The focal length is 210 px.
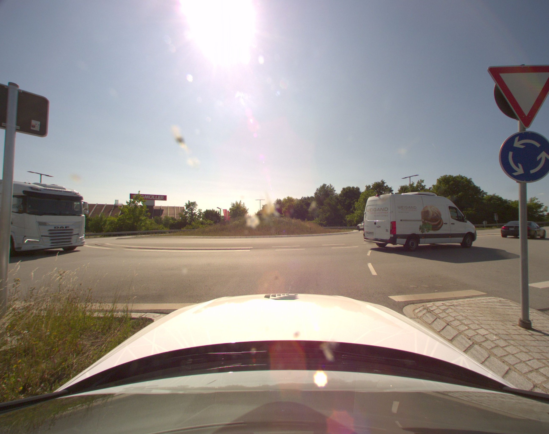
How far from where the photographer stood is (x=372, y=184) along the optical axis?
63.6m

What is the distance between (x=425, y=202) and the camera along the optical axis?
9.63 metres

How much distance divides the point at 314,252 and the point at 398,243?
12.2 ft

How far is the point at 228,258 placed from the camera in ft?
27.0

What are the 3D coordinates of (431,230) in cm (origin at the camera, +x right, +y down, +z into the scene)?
(713, 65, 956)

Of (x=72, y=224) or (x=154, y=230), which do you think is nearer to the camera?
(x=72, y=224)

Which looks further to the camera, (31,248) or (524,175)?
(31,248)

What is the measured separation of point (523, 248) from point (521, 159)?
1183 centimetres

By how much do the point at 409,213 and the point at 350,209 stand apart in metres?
58.3

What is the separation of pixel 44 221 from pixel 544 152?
57.0ft

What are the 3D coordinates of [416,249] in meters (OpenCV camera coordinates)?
(6.59, 1.57, 9.80)

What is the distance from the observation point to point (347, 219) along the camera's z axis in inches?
1965

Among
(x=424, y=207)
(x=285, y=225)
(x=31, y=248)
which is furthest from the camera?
(x=285, y=225)

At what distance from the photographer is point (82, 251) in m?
11.7

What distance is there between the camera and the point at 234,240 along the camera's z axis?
15.5m

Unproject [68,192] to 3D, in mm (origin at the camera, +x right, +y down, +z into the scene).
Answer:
(-12109, -1296, 11838)

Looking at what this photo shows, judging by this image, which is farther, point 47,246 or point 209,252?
point 47,246

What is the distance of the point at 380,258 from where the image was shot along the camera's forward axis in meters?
7.61

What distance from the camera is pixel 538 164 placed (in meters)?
2.41

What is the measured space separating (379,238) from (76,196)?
1701cm

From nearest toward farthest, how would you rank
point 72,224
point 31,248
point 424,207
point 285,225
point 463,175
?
point 424,207
point 31,248
point 72,224
point 285,225
point 463,175

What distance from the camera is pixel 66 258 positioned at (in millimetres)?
9177

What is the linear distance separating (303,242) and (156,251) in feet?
28.2
